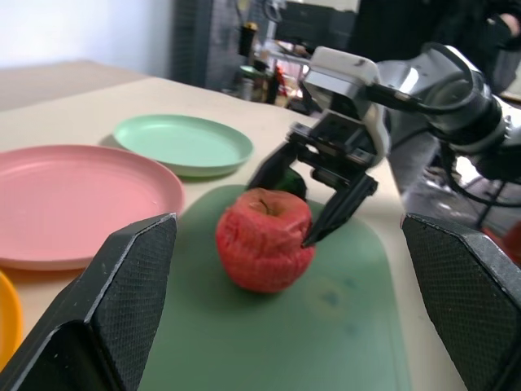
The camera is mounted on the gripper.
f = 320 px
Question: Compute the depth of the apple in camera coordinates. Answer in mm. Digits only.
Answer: 220

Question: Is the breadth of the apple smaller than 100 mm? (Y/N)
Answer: Y.

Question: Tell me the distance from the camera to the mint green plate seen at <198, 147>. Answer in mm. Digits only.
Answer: 475

